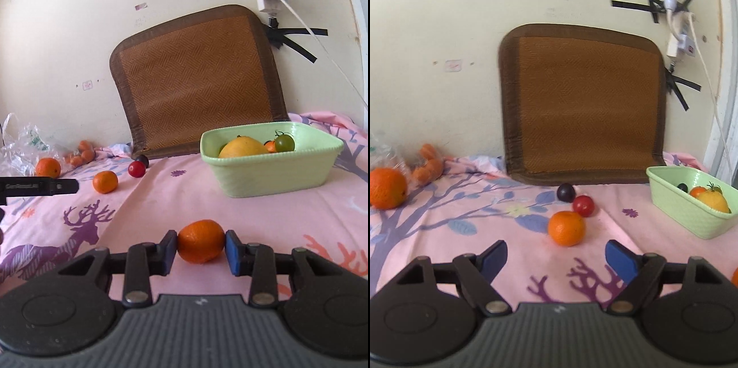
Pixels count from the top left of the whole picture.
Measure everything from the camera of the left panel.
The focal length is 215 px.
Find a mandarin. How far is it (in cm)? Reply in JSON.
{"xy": [200, 241], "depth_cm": 13.5}
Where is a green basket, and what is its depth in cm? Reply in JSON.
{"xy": [274, 175], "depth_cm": 21.5}
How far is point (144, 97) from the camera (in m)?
0.487
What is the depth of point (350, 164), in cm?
26.5
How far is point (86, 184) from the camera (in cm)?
36.9
